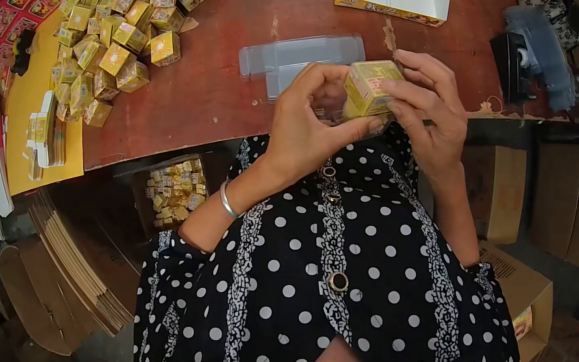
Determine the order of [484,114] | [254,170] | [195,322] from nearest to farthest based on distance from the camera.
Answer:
1. [195,322]
2. [254,170]
3. [484,114]

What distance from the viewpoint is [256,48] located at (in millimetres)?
365

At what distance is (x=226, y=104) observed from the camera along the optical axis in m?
0.39

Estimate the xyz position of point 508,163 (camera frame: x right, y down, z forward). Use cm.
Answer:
(87.1, -7.3, 72.1)

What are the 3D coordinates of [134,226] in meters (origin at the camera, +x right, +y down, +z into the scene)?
(-0.579, 0.164, 0.791)

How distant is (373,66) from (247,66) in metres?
0.22

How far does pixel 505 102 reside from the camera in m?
0.35

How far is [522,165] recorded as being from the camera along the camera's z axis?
0.71 m

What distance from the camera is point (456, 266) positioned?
0.20 m

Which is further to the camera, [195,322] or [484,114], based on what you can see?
[484,114]

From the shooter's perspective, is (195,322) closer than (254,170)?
Yes

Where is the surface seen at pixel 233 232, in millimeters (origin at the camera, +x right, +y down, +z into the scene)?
(-58, 52, 248)

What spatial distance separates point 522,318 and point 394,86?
3.196 ft

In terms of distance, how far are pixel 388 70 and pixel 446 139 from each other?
0.298 feet

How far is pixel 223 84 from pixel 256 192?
0.21 m

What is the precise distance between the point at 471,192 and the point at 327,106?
905mm

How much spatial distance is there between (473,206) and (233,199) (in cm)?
97.8

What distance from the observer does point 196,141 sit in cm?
39.7

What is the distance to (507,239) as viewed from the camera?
0.76 m

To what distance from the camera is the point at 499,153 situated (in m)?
0.72

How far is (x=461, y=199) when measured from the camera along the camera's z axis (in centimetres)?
26.4

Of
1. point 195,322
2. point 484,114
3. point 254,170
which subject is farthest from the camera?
point 484,114

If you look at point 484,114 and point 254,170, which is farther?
point 484,114
